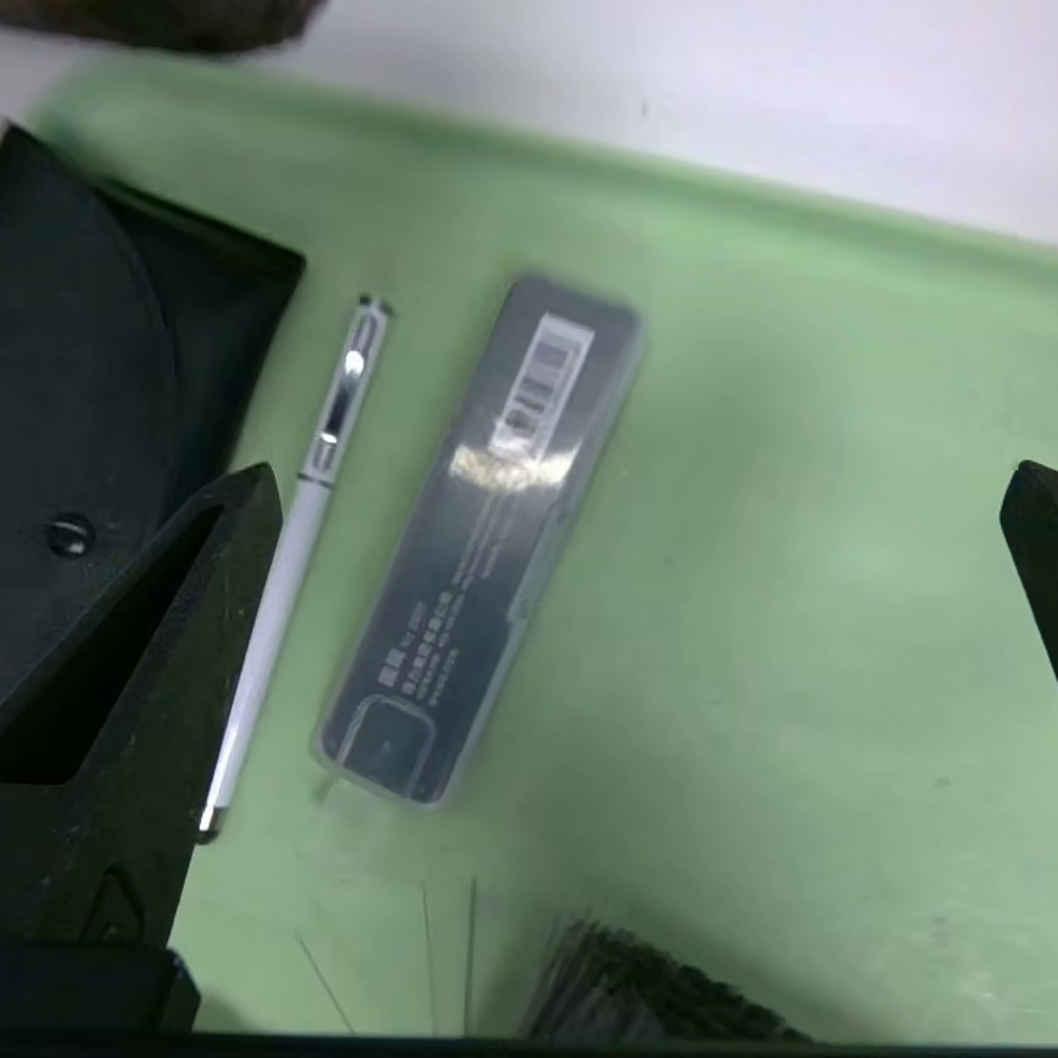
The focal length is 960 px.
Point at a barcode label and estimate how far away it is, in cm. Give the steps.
Position in the image: (557, 347)
Endpoints: (511, 457), (569, 322)
Apparent span = sqrt((569 - 511)**2 + (457 - 322)**2) = 147 px
Real span ~ 3.5 cm
Distance = focal length * real span / apparent span = 960 * 3.5 / 147 = 22.9 cm
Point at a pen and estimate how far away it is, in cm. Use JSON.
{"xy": [375, 313], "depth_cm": 24.6}
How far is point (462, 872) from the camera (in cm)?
23.0
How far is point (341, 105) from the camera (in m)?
0.249
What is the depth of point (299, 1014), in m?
0.227
